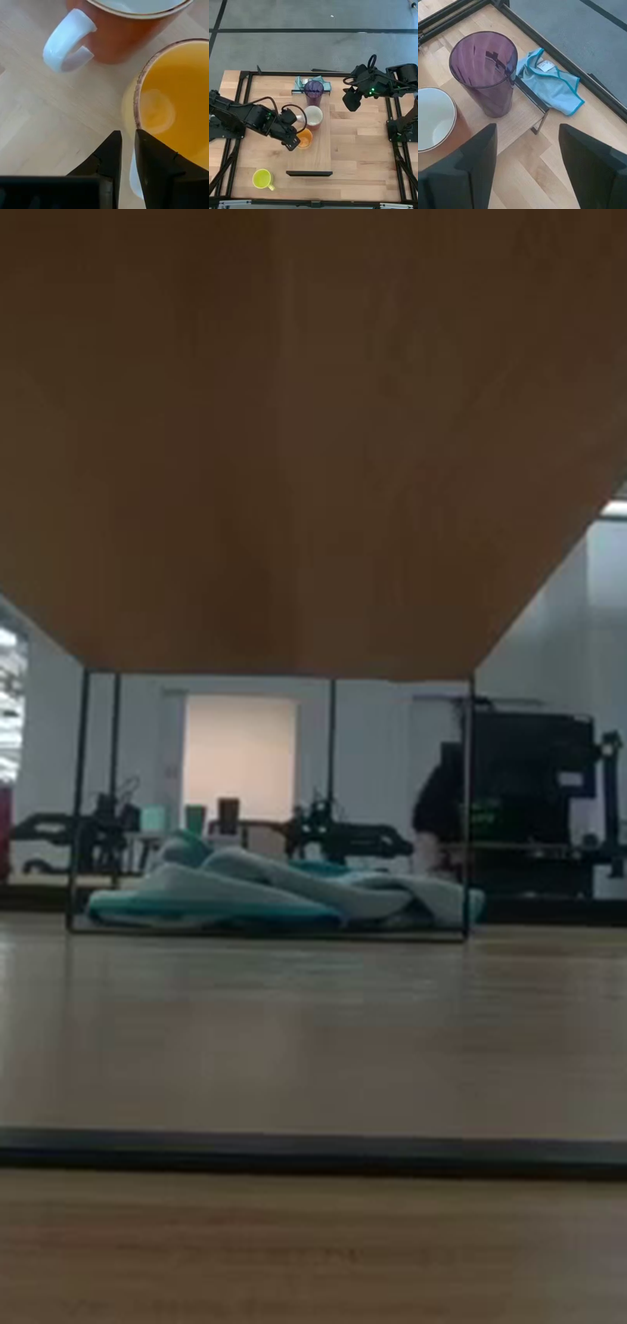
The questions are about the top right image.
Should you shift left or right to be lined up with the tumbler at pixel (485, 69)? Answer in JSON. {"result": "left"}
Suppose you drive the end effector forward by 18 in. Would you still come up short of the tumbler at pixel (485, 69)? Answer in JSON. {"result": false}
